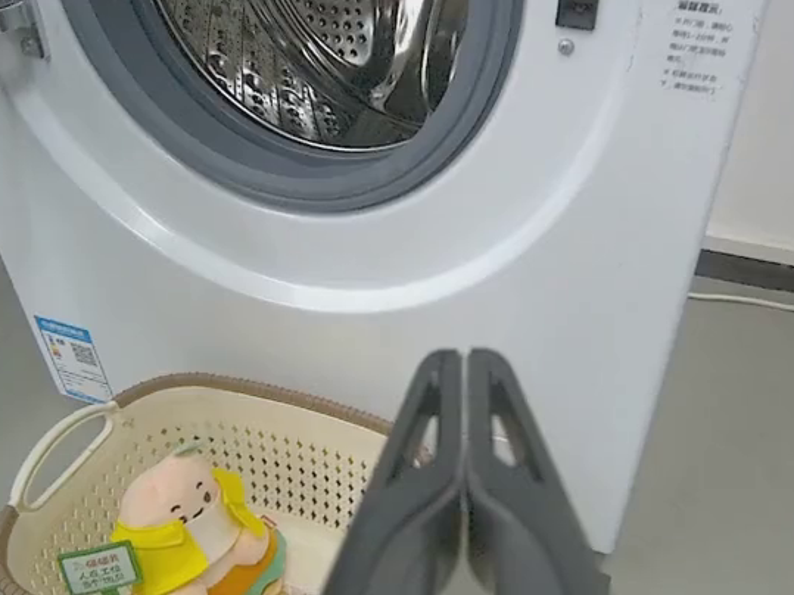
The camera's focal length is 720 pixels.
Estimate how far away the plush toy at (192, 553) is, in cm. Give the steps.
Real span ≈ 14.1 cm
Endpoints: (112, 532), (280, 577)
Span in the image = sqrt((280 - 112)^2 + (577 - 532)^2) = 174 px
Distance from the camera = focal length * real span / span in the image = 720 * 14.1 / 174 = 58.3 cm
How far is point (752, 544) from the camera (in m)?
0.70
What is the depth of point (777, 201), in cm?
95.2
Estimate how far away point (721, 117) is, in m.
0.39
